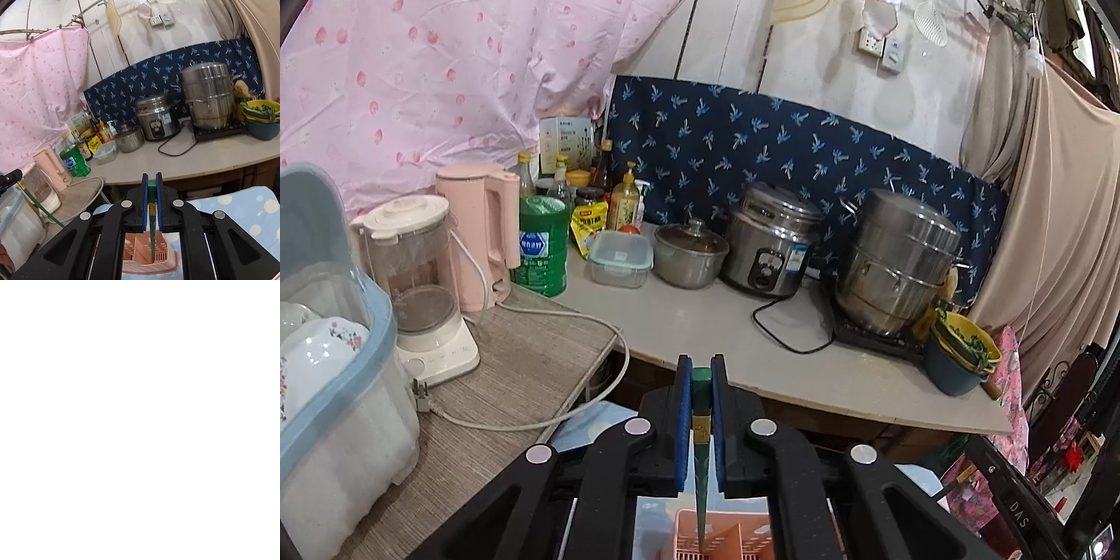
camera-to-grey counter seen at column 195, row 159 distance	0.519 m.
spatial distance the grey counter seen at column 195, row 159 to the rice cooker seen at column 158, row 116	0.320 m.
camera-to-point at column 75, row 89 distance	0.963 m.
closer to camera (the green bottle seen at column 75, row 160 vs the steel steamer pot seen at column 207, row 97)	The steel steamer pot.
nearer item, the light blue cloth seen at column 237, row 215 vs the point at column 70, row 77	The light blue cloth seen at column 237, row 215.
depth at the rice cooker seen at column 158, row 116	0.721 m.
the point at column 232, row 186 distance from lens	0.631 m.
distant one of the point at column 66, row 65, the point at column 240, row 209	The point at column 66, row 65.
